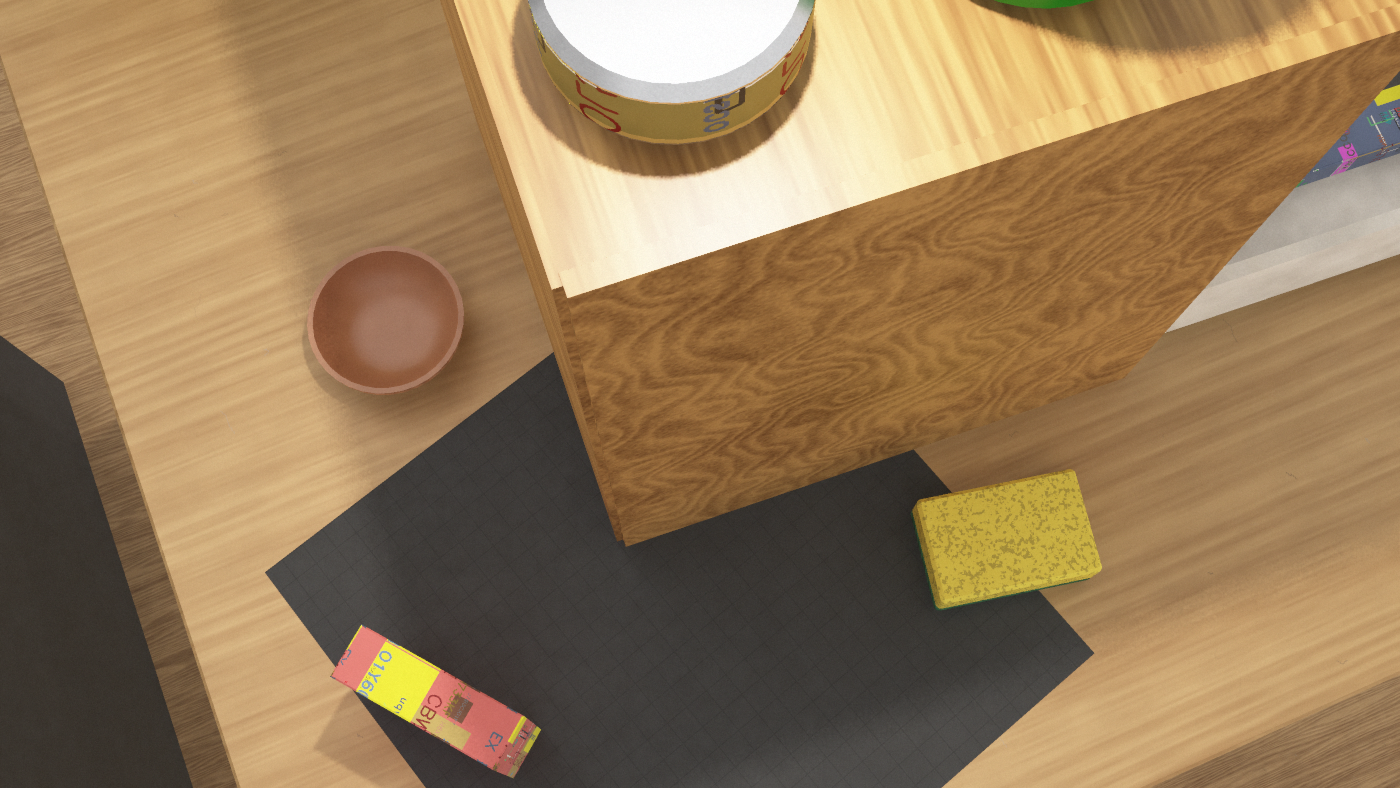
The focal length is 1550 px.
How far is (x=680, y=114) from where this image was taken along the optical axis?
1.455 ft

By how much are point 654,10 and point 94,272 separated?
1.757 ft

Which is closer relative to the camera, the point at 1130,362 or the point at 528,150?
the point at 528,150

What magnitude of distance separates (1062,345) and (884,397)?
92 millimetres

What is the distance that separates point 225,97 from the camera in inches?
35.22

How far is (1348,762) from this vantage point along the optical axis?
1531mm

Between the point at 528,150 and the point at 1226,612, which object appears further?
the point at 1226,612

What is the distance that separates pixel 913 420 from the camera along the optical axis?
2.516 ft

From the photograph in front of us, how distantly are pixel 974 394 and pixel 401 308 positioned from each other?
31.8 centimetres

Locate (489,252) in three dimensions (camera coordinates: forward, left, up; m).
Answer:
(0.867, 0.118, 0.079)

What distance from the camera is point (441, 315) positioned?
850mm

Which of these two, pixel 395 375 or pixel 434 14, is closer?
pixel 395 375

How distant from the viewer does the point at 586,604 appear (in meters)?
0.811

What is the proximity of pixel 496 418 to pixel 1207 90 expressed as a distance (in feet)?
1.528

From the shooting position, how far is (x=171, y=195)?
877mm

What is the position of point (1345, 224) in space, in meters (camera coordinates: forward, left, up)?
(0.860, -0.359, 0.094)

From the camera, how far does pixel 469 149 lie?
2.905 ft
